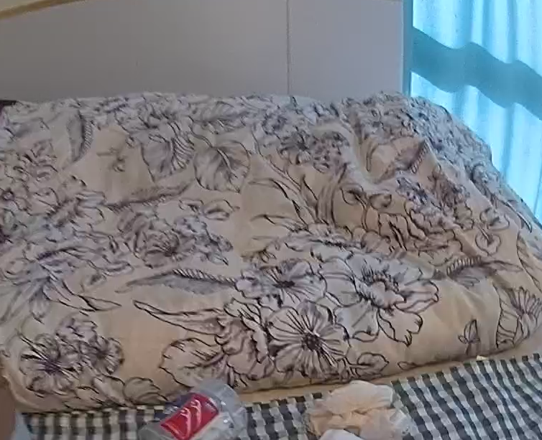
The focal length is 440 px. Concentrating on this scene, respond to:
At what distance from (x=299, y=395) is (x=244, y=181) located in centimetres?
33.0

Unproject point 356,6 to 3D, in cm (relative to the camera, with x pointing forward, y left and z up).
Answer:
(114.3, -25.2, 62.2)

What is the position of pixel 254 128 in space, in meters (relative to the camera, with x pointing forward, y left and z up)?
(0.720, 0.023, 0.151)

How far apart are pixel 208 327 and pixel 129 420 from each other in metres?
0.127

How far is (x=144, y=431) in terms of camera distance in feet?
1.103

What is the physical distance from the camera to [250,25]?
3.674 feet

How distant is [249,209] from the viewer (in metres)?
0.629

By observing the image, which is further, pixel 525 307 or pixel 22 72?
pixel 22 72

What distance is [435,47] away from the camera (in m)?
1.279

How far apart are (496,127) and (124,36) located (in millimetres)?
1188

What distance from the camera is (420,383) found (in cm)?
44.6

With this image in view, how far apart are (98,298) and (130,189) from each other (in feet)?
0.773

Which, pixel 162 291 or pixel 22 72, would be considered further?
pixel 22 72

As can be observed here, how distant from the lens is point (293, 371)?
1.441 feet

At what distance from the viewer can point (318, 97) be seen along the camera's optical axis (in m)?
1.206

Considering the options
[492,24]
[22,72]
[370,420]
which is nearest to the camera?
[370,420]

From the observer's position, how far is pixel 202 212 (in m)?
0.630

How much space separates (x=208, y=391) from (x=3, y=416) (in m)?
0.189

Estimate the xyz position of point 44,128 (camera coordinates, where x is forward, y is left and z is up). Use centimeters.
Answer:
(70.4, 38.4, 18.4)

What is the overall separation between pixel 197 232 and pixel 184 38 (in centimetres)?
73.6

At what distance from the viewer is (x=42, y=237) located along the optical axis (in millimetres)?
604

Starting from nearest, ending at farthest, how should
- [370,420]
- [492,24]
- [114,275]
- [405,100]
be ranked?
[370,420] → [114,275] → [405,100] → [492,24]
